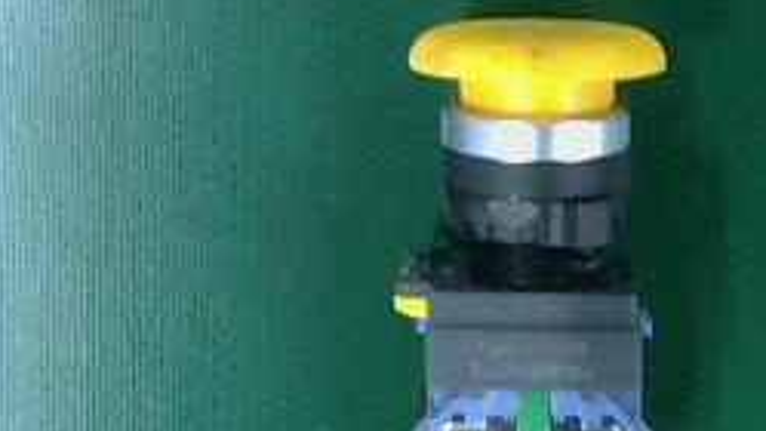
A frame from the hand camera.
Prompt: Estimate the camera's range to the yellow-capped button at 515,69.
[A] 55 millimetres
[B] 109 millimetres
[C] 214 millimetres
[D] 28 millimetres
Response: [C]

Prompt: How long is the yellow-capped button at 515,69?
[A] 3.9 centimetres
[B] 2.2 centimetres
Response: [A]

